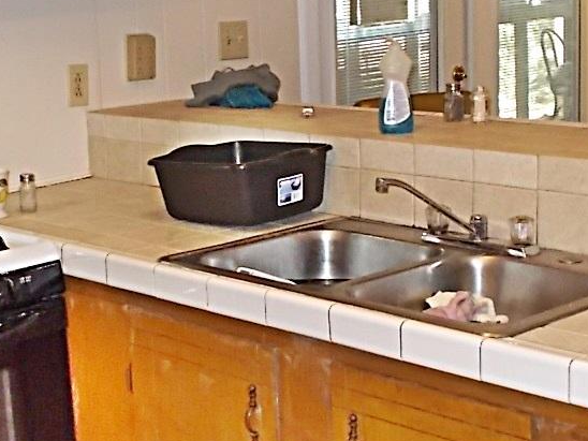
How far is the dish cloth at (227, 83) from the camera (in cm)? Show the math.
Edges: (190, 86), (280, 86)
Real size ≈ 25.1 cm
Apparent size = 280 − 190 = 90 px
Focal length ≈ 1290 px
Distance from the camera = focal length × real size / apparent size = 1290 × 25.1 / 90 = 359.8 cm
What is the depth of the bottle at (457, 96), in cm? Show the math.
Edges: (458, 64), (453, 121)
Real size ≈ 13.7 cm
Apparent size = √((458 − 453)² + (121 − 64)²) = 57 px
Distance from the camera = focal length × real size / apparent size = 1290 × 13.7 / 57 = 310.1 cm
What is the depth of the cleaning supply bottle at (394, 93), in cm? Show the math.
Edges: (396, 40), (396, 134)
Real size ≈ 21.2 cm
Apparent size = 134 − 40 = 94 px
Distance from the camera = focal length × real size / apparent size = 1290 × 21.2 / 94 = 290.9 cm
